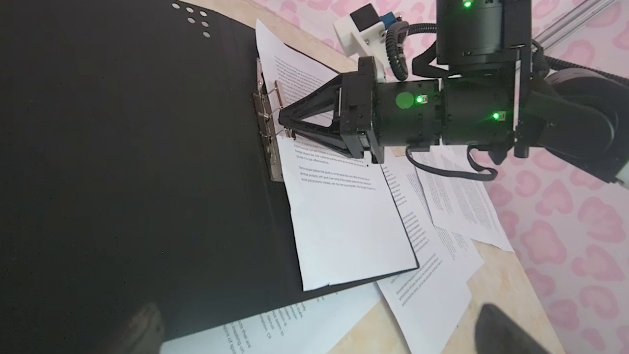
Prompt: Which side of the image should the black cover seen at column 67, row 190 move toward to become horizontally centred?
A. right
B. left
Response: A

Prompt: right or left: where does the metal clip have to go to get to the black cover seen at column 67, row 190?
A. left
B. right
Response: A

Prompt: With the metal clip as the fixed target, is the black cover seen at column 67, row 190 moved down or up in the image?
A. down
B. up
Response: B

